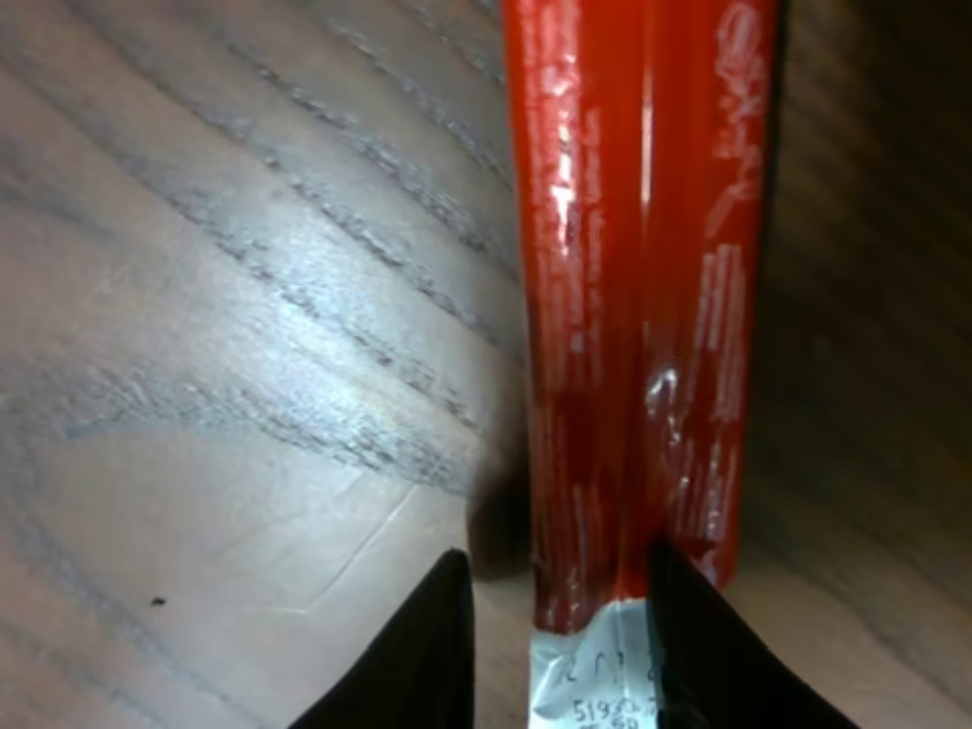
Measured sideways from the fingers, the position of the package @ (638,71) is 0.010 metres to the right.
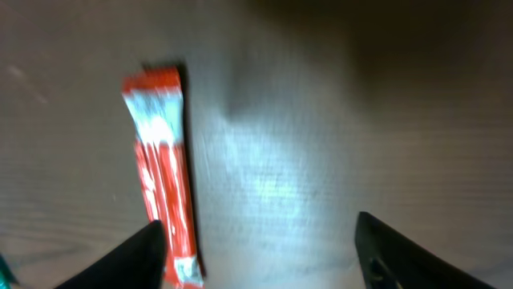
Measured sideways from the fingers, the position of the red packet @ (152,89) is 0.051 metres to the left.
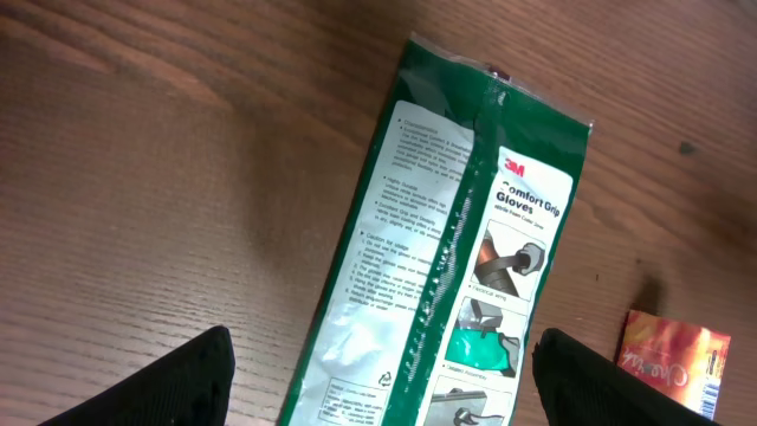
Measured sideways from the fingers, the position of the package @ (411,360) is 0.017 metres to the right.
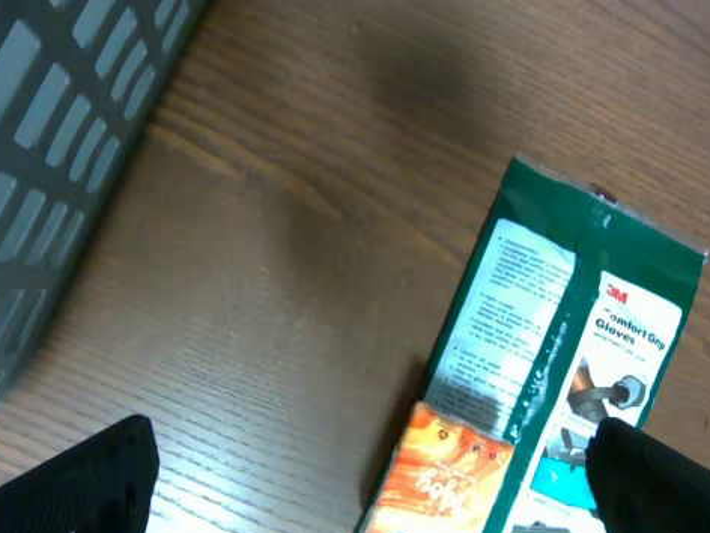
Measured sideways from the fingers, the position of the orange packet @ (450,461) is 0.040 metres to the right.
